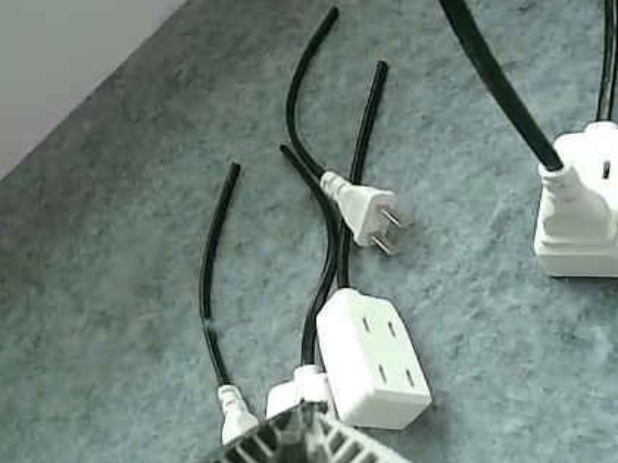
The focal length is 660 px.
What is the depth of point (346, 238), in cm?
28.1
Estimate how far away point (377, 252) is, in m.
0.28
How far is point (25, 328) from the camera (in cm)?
37.9
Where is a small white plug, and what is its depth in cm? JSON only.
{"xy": [368, 207], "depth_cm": 26.4}
